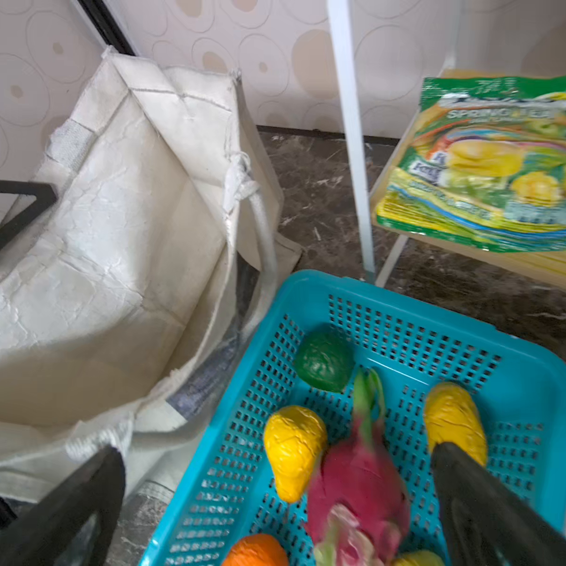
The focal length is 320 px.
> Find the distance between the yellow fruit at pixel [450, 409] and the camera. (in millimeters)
approx. 296 millimeters
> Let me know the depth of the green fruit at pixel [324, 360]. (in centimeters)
approx. 33.6 centimeters
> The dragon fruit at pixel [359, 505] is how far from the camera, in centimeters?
approx. 24.7 centimeters
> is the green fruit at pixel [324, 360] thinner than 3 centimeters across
no
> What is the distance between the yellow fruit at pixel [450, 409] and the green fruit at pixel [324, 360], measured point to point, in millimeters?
approx. 124 millimeters
